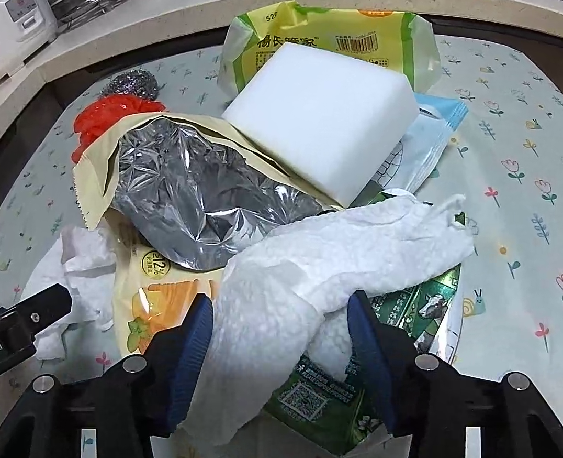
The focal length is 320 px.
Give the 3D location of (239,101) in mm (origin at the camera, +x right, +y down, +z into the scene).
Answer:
(-27, -81, 195)

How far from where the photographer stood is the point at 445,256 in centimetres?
11.4

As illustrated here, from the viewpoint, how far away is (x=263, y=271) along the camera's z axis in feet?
0.378

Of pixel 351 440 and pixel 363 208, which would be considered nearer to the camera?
pixel 351 440

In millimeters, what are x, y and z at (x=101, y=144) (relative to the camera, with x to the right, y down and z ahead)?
(-94, -43, 146)

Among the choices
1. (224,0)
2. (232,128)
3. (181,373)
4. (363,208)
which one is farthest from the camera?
(224,0)

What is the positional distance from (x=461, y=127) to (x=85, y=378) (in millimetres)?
327

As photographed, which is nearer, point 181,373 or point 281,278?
point 181,373

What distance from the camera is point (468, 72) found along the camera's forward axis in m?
0.272

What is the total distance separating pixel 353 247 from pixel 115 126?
0.404 feet

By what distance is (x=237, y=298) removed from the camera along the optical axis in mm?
113

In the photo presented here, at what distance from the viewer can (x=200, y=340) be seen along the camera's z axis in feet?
0.323

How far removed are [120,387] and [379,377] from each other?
0.219 feet

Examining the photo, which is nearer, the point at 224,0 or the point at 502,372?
the point at 502,372

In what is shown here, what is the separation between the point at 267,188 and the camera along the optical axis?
153mm

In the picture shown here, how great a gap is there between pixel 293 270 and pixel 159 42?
42.8 centimetres

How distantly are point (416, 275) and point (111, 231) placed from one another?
165 mm

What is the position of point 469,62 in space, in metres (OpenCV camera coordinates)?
(0.210, -0.184, 0.284)

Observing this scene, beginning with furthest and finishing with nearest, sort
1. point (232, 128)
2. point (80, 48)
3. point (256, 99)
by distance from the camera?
point (80, 48)
point (256, 99)
point (232, 128)

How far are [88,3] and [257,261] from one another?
775 millimetres

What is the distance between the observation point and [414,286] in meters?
0.125

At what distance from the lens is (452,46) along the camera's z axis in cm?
30.9

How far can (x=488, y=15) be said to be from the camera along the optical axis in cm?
29.5
